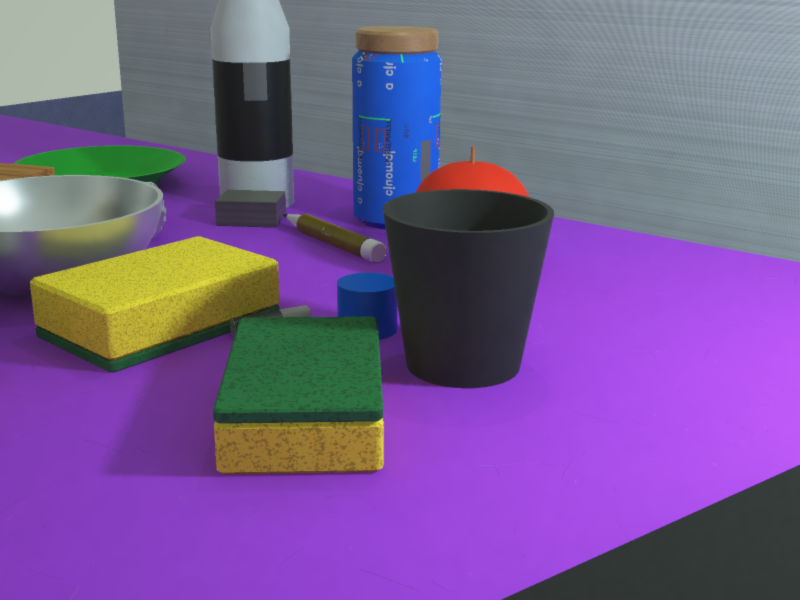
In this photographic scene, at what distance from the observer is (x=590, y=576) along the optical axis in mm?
316

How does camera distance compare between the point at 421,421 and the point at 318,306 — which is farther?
the point at 318,306

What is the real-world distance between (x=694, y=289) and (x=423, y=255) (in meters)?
0.239

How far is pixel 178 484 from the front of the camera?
1.282ft

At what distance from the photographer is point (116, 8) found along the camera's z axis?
1389 mm

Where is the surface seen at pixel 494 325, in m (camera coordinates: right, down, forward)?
(0.044, 0.012, 0.463)

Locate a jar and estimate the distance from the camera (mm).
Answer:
(393, 115), 703 mm

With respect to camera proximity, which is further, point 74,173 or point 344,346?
point 74,173

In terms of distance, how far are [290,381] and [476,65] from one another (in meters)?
0.718

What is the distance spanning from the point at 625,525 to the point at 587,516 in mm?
14

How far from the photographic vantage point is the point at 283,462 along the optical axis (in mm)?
396

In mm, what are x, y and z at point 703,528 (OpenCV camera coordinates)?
(105, 79, 343)

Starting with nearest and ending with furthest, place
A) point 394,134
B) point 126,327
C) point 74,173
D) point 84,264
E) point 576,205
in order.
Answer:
point 126,327, point 84,264, point 394,134, point 74,173, point 576,205

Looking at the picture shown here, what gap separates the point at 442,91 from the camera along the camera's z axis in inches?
43.14

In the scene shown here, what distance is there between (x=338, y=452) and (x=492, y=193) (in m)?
0.177

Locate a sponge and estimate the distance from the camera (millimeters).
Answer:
(152,301), 497 millimeters

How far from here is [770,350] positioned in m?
0.525

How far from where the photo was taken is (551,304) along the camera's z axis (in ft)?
1.931

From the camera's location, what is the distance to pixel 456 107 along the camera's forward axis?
109.0cm
